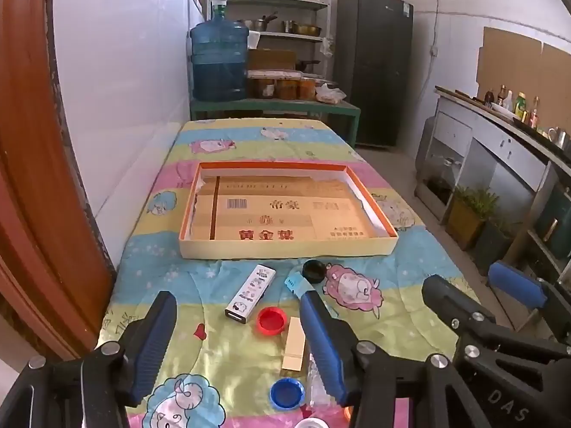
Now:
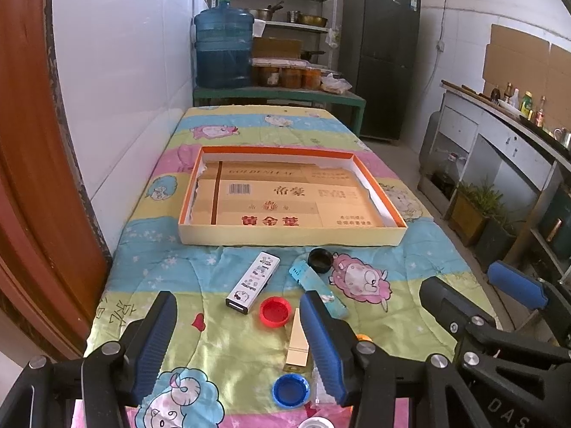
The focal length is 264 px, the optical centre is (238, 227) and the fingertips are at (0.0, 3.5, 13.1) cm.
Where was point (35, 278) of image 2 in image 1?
[44, 293]
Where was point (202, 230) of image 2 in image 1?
[202, 245]
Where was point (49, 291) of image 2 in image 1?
[57, 305]
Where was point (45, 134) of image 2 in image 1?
[51, 156]
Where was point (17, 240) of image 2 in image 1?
[27, 257]
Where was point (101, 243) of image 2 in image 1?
[106, 258]
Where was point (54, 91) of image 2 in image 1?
[58, 115]
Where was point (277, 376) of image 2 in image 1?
[274, 380]
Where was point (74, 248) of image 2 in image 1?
[81, 264]
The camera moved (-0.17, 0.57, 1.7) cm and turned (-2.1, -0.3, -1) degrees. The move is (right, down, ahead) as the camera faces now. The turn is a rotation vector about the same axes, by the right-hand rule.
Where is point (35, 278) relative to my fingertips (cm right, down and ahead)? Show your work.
Match in image 1: (44, 293)
Lens distortion: too large to triangulate
Estimated depth: about 20.7 cm
Right of the camera: about -20.8 cm
Down from the camera: about 5.2 cm
From the fingertips = (right, down, depth) - fingertips = (-20.8, 5.2, 20.7) - (0.0, 3.5, 13.1) = (-20.8, 1.7, 7.6) cm
Is that point where the fingertips would close? no
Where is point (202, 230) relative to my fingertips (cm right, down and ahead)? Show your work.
Match in image 1: (202, 245)
Lens distortion: small
With the camera's turn undone = (202, 245) rotated by (2.1, 0.3, 1) degrees = (203, 235)
Parallax in y = 235 - 230 = 5 px, too small to triangulate
Estimated depth: about 30.2 cm
Right of the camera = (x - centre x) * depth / focal length = (202 - 238) * 30.2 / 264 = -4.1 cm
Down from the camera = (y - centre y) * depth / focal length = (230 - 227) * 30.2 / 264 = 0.3 cm
From the fingertips = (right, down, depth) - fingertips = (-4.1, 0.3, 30.2) - (0.0, 3.5, 13.1) = (-4.1, -3.2, 17.1) cm
Is that point where the fingertips would close? no
